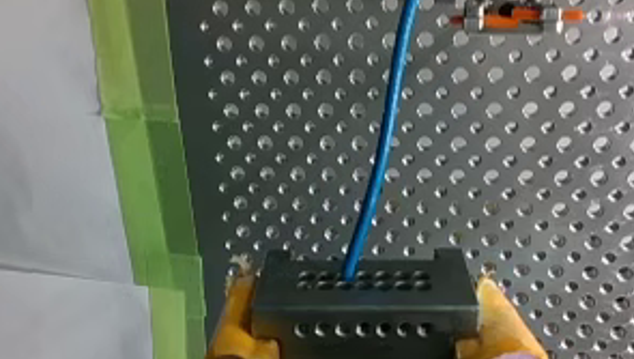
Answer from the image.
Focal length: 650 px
Is point 413,252 nearer to the camera than point 33,357, or the other way round? -> point 413,252
the camera and point 82,179 more than 100 cm apart? True or false? -> false
Could you work out the distance between point 501,274 and point 413,252? [centimetres] Leave out the unit. -> 5.7
Please tell me the depth of point 11,24 as seen from the camera. [centimetres] Leave out the unit. -> 42.4
Tell me the distance from the viewpoint to point 218,29. [centimetres] Leave out the unit. -> 39.4
So how far away from us is point 501,274 in this picture? [centimetres] Leave out the unit. -> 39.9
Distance of point 155,59 from the lens? [centimetres] Leave out the unit. -> 40.9
So how far is point 82,179 from point 11,24? [centimetres] Leave out the unit. -> 10.5
